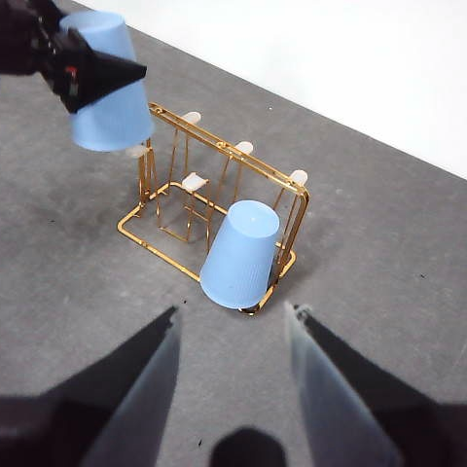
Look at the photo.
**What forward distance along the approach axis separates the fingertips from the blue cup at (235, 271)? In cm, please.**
30.3 centimeters

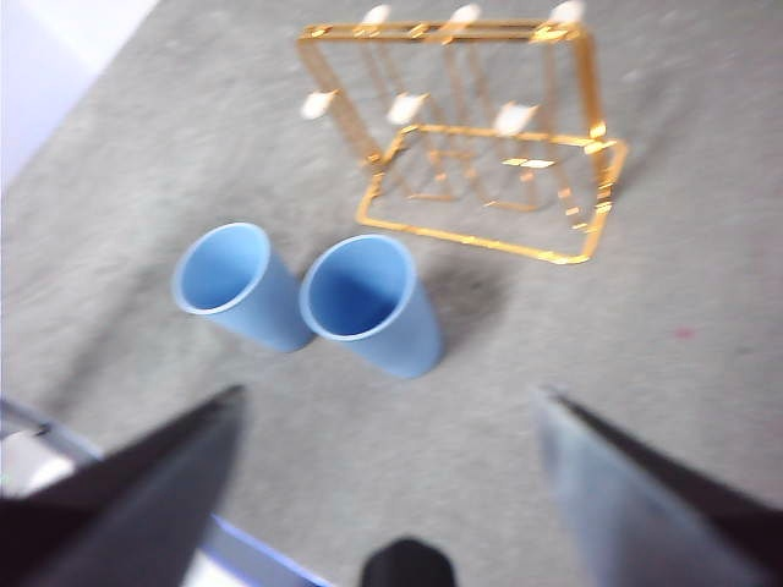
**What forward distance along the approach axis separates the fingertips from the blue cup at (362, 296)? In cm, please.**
29.6 centimeters

